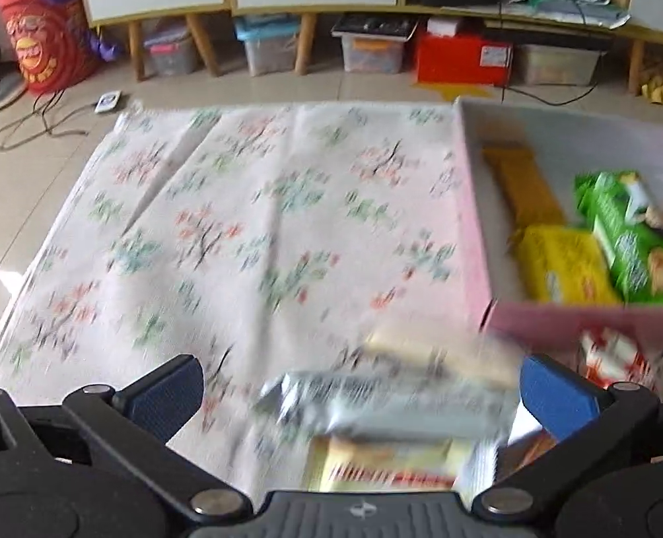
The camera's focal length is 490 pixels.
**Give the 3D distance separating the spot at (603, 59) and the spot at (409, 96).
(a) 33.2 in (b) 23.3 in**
(b)

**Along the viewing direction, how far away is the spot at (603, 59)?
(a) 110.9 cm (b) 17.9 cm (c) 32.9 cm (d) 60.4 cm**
(a)

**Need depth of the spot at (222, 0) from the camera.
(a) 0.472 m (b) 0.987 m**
(b)

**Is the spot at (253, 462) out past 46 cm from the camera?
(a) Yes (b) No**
(b)

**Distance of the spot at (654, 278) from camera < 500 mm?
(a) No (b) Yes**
(b)

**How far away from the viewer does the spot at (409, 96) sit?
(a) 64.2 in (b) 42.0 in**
(b)

